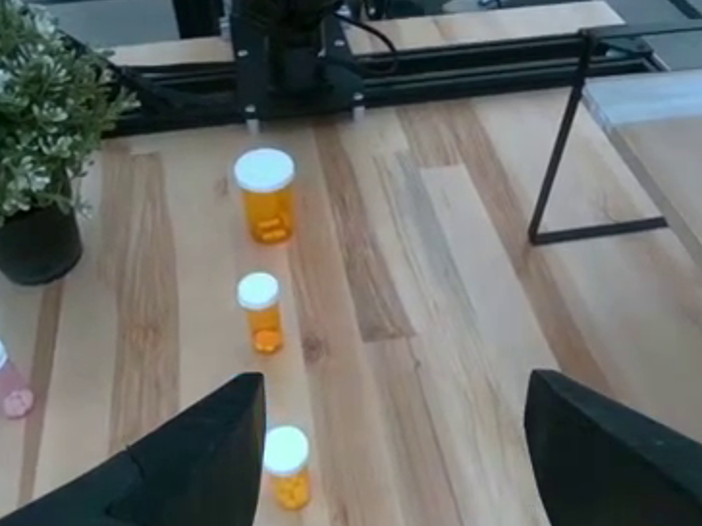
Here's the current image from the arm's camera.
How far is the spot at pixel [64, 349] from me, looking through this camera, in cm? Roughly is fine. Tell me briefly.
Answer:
In camera coordinates, the spot at pixel [64, 349] has a depth of 45 cm.
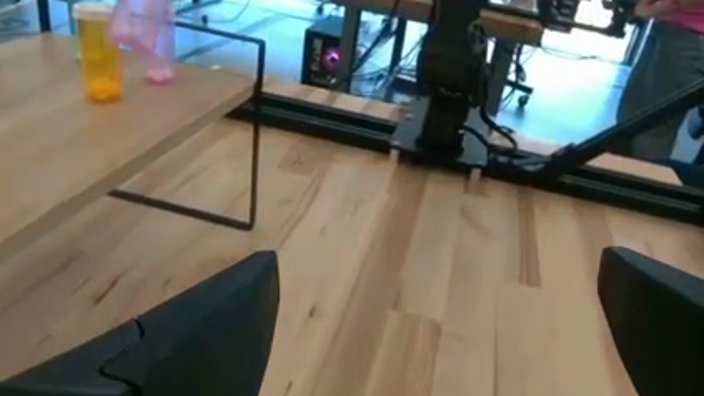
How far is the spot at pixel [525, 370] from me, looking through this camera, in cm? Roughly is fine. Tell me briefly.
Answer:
In camera coordinates, the spot at pixel [525, 370] has a depth of 41 cm.
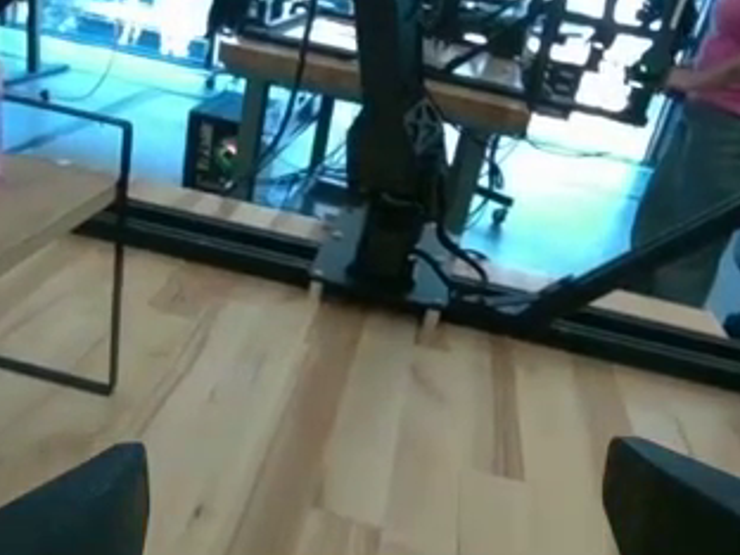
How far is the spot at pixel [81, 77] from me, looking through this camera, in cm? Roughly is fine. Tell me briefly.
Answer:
In camera coordinates, the spot at pixel [81, 77] has a depth of 423 cm.
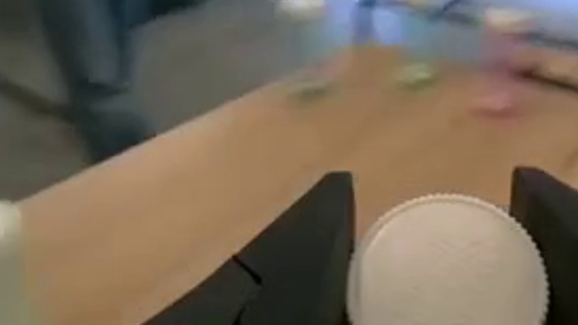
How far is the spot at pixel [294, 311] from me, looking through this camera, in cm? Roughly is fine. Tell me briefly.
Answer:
In camera coordinates, the spot at pixel [294, 311] has a depth of 7 cm.
